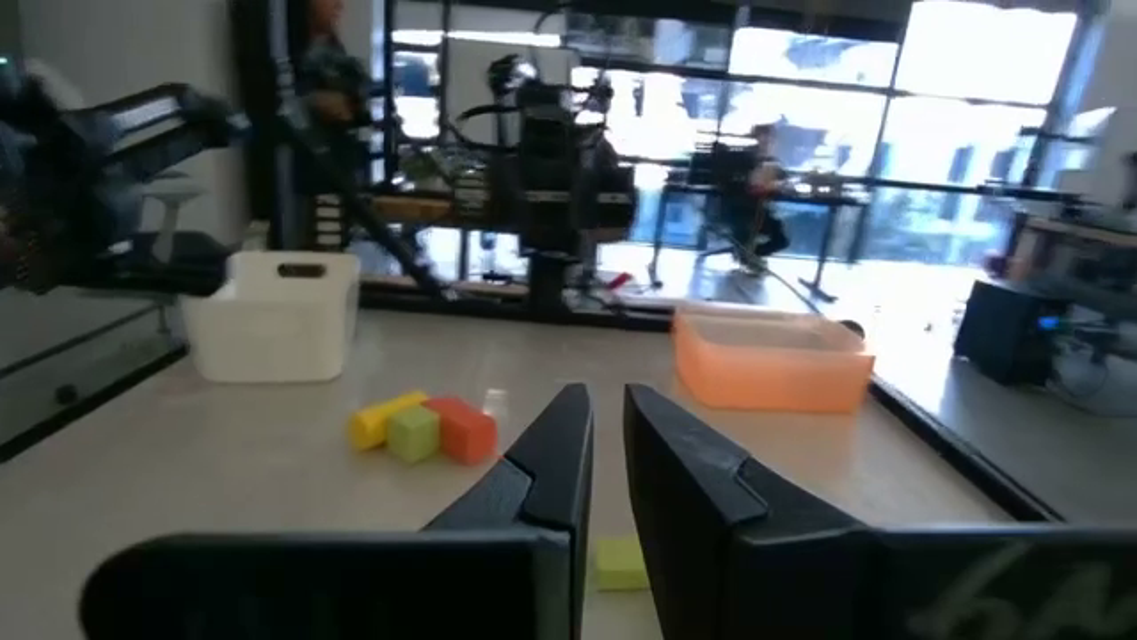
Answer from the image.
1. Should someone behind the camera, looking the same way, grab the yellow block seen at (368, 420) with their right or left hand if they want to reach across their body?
right
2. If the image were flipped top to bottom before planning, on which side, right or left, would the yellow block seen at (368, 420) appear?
left
